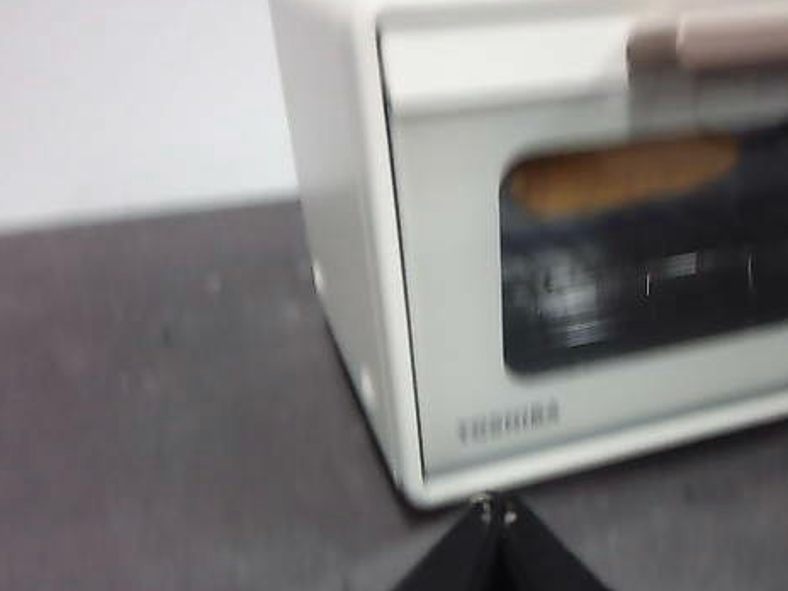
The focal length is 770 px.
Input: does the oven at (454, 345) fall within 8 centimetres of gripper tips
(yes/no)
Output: No.
